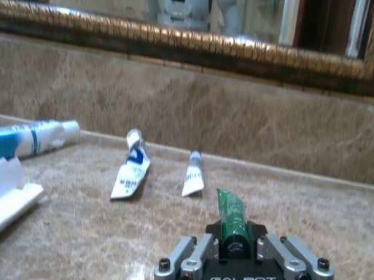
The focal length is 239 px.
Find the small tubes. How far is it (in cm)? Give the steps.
Position in the image: (131, 170)
Edge pixels: (122, 163), (148, 170)
Span in pixels = √((148 - 122)² + (170 - 163)²) = 27 px
Physical span ≈ 4.5 cm
Depth = focal length × physical span / span in pixels = 239 × 4.5 / 27 = 39.8 cm
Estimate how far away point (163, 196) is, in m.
0.34
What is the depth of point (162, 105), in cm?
47.8
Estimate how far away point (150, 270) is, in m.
0.23
